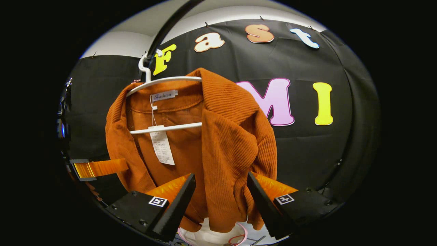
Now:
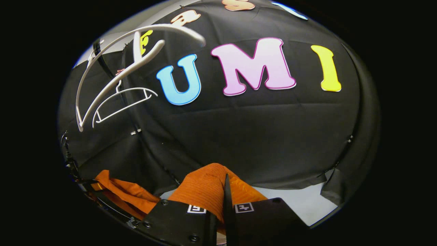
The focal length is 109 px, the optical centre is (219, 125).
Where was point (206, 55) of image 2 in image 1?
hidden
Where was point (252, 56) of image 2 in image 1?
[263, 96]
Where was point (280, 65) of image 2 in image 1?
[283, 105]
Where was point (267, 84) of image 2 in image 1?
[271, 121]
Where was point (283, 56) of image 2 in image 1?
[288, 97]
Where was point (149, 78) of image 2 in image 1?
hidden
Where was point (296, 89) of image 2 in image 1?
[293, 125]
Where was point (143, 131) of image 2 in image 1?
hidden
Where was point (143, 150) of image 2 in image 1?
hidden
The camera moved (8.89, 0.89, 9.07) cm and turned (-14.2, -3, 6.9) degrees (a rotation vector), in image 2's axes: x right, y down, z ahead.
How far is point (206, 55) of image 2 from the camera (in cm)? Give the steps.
Match in image 1: hidden, so can't triangulate
Depth by eye ≈ 42.8 cm
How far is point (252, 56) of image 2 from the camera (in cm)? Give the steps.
Match in image 1: (263, 96)
Lens distortion: too large to triangulate
Depth by eye ≈ 36.4 cm
